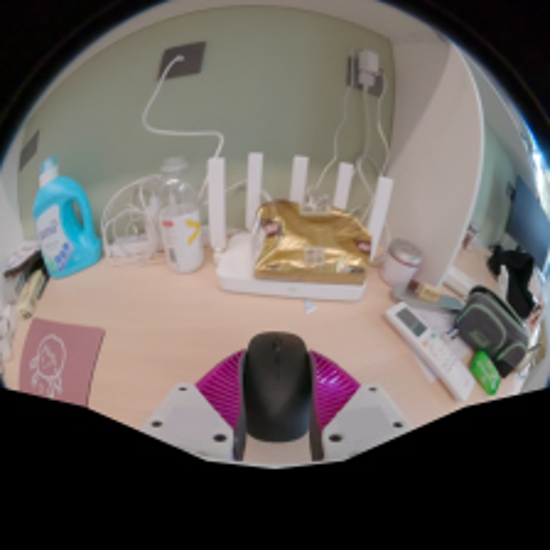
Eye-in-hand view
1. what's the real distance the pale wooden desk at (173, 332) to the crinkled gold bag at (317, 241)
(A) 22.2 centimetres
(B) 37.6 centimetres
A
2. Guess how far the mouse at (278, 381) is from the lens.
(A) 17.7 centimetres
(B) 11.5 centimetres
B
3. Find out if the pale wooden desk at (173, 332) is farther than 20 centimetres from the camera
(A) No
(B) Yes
B
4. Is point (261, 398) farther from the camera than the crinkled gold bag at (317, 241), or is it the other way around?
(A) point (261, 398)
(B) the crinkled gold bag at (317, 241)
B
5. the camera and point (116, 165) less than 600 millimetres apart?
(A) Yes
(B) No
A
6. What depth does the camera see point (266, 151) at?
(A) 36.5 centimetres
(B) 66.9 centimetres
A
